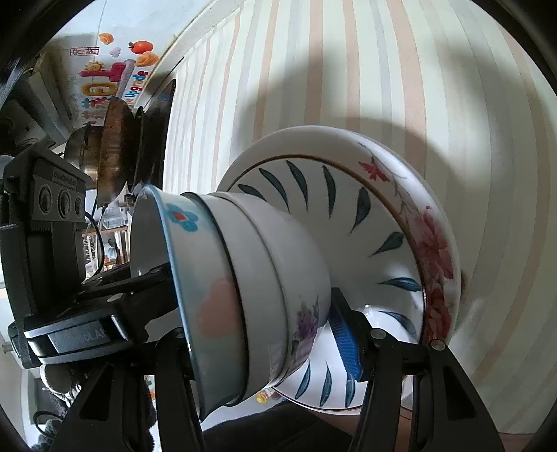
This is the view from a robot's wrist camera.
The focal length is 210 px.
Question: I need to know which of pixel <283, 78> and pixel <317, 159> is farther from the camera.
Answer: pixel <283, 78>

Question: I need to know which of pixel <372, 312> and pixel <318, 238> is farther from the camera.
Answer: pixel <318, 238>

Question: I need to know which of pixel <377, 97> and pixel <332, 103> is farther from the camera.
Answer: pixel <332, 103>

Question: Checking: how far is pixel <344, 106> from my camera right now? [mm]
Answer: 120 millimeters

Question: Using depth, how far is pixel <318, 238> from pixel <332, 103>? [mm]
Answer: 95 millimeters

